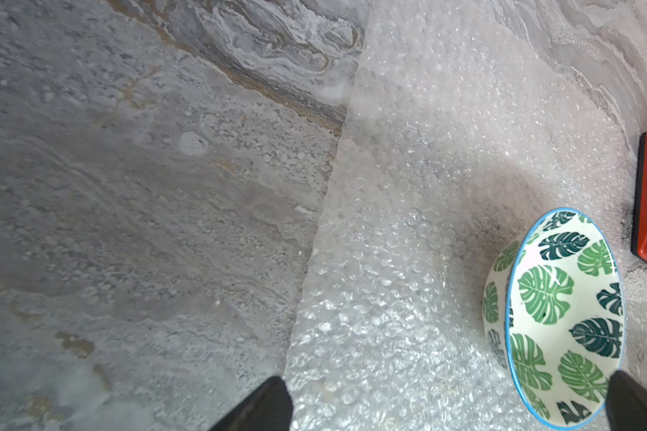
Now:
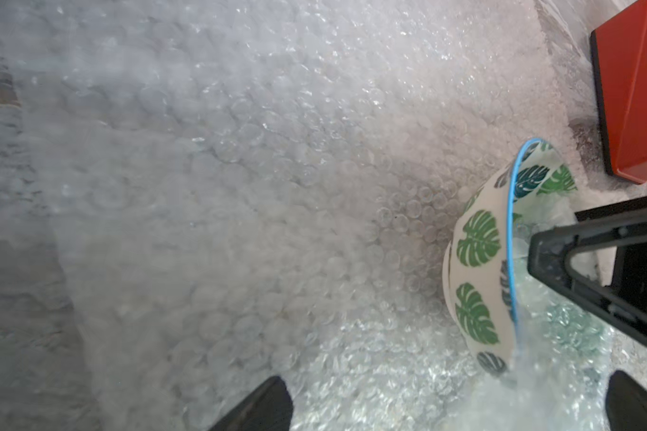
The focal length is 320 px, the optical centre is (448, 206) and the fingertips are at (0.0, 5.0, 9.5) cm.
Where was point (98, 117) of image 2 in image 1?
[328, 126]
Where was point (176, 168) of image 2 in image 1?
[359, 169]
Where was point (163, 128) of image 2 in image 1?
[358, 141]
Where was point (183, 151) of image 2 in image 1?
[366, 159]
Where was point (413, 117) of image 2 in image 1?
[500, 172]
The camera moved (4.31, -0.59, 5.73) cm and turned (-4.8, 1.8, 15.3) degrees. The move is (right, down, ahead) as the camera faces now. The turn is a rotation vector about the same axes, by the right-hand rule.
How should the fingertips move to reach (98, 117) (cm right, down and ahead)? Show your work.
In image 1: (328, 126)
Lens distortion: small
Corrected for the turn = (328, 126) rotated by (4.8, -1.8, -15.3) degrees = (293, 133)
Parallax in x = 293 - 98 = 195 px
Pixels from centre = 293 - 448 = -155 px
Depth = (focal length × move right - pixels from centre × move ahead) / parallax = (320 × 4.31 - (-155) × 5.73) / 195 = (1379.2 - (-888.15)) / 195 = 2267.35 / 195 = 11.6 cm
Right of the camera = (x - centre x) × depth / focal length = (98 - 448) × 11.6 / 320 = -12.7 cm
Down from the camera = (y - centre y) × depth / focal length = (117 - 206) × 11.6 / 320 = -3.2 cm
Offset = (right, down, depth) - fingertips = (-12.7, -3.2, 11.6) - (0.0, 5.0, 9.5) = (-12.7, -8.2, 2.1) cm
Is that point where the fingertips would close? no
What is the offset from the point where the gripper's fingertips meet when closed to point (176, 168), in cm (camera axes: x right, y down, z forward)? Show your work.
In image 1: (359, 169)
Lens distortion: small
Corrected for the turn = (359, 169) rotated by (4.8, -1.8, -15.3) degrees = (337, 168)
Parallax in x = 337 - 176 = 161 px
Pixels from centre = 337 - 448 = -111 px
Depth = (focal length × move right - pixels from centre × move ahead) / parallax = (320 × 4.31 - (-111) × 5.73) / 161 = (1379.2 - (-636.03)) / 161 = 2015.23 / 161 = 12.5 cm
Right of the camera = (x - centre x) × depth / focal length = (176 - 448) × 12.5 / 320 = -10.6 cm
Down from the camera = (y - centre y) × depth / focal length = (168 - 206) × 12.5 / 320 = -1.5 cm
Offset = (right, down, depth) - fingertips = (-10.6, -1.5, 12.5) - (0.0, 5.0, 9.5) = (-10.6, -6.5, 3.0) cm
Is that point where the fingertips would close? no
